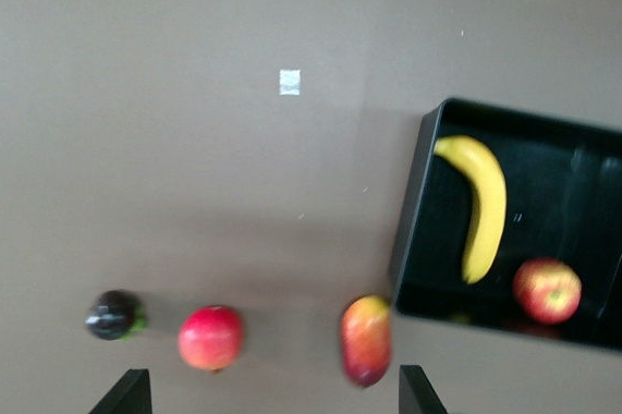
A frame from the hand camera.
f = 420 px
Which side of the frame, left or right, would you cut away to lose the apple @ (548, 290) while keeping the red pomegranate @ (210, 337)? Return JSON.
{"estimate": "right"}

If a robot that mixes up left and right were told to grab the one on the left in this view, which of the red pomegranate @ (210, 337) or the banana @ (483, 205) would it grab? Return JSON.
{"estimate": "the banana"}

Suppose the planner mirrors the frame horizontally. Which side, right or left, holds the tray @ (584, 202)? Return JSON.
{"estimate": "left"}

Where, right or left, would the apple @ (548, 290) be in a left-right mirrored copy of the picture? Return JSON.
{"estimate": "left"}

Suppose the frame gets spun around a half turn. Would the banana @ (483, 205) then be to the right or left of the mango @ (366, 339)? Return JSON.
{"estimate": "left"}

